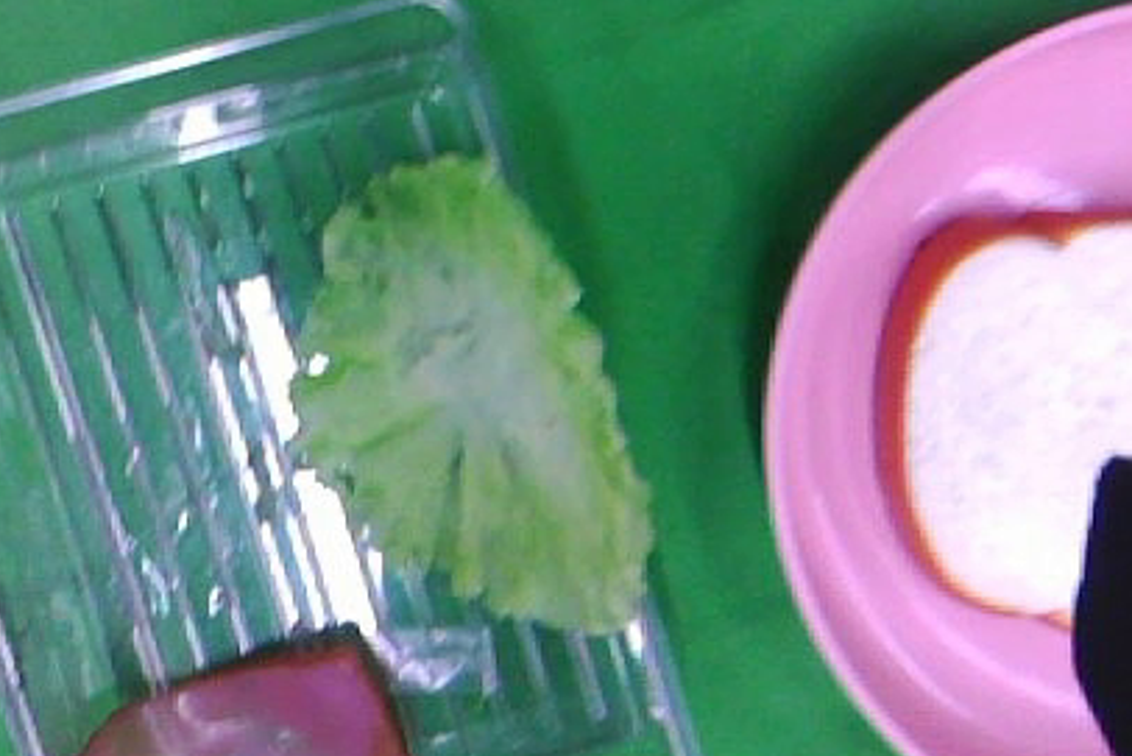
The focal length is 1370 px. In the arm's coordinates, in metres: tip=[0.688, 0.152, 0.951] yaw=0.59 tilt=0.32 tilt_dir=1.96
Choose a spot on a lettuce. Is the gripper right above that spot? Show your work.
Lettuce: at (453, 389)
Going straight down, the gripper lands at: (455, 291)
Error right in the image ≈ 0.000 m
Error up in the image ≈ -0.024 m
Image right, in the arm's axes = (cos(yaw), sin(yaw)) = (cos(0.59), sin(0.59)) = (0.831, 0.556)
Image up, in the arm's axes = (-sin(yaw), cos(yaw)) = (-0.556, 0.831)
Move = error right * image right + error up * image up = 0.000 * (0.831, 0.556) + (-0.024) * (-0.556, 0.831) = (0.013, -0.020) m
Goal = tip + move = (0.688, 0.152) + (0.013, -0.020) = (0.701, 0.132) m
Length of the move = sqrt(0.013^2 + (-0.020)^2) = 0.024 m
Lined up (within 0.02 m)? 0.024 >= 0.02, so no
